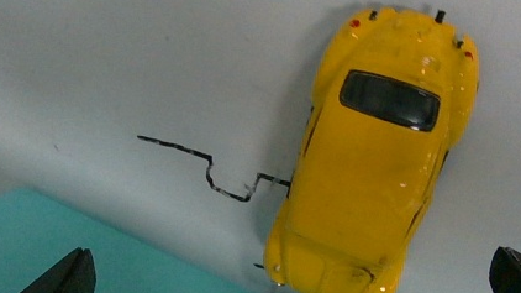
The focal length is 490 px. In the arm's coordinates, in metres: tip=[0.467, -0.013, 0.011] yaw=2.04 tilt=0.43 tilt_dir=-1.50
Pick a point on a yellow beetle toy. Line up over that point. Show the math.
Yellow beetle toy: at (377, 166)
Where the gripper would land: (329, 177)
Offset right in the picture ≈ 0.013 m
Offset up in the picture ≈ 0.006 m
Picture right, in the arm's axes = (cos(yaw), sin(yaw)) = (cos(2.04), sin(2.04)) = (-0.452, 0.892)
Picture up, in the arm's axes = (-sin(yaw), cos(yaw)) = (-0.892, -0.452)
Move = offset right × picture right + offset up × picture up = 0.013 × (-0.452, 0.892) + 0.006 × (-0.892, -0.452) = (-0.011, 0.009) m
Target = tip + move = (0.467, -0.013) + (-0.011, 0.009) = (0.456, -0.004) m
Distance to move = √((-0.011)² + 0.009²) = 0.014 m
Lined up to begin with (within 0.02 m)? 0.014 < 0.02, so yes
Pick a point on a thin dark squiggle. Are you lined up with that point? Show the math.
Thin dark squiggle: at (205, 168)
Where the gripper would land: (329, 177)
Offset right in the picture ≈ -0.055 m
Offset up in the picture ≈ -0.020 m
Picture right, in the arm's axes = (cos(yaw), sin(yaw)) = (cos(2.04), sin(2.04)) = (-0.452, 0.892)
Picture up, in the arm's axes = (-sin(yaw), cos(yaw)) = (-0.892, -0.452)
Move = offset right × picture right + offset up × picture up = -0.055 × (-0.452, 0.892) + (-0.020) × (-0.892, -0.452) = (0.043, -0.040) m
Target = tip + move = (0.467, -0.013) + (0.043, -0.040) = (0.510, -0.053) m
Distance to move = √(0.043² + (-0.040)²) = 0.059 m
Lined up (within 0.02 m)? 0.059 ≥ 0.02, so no
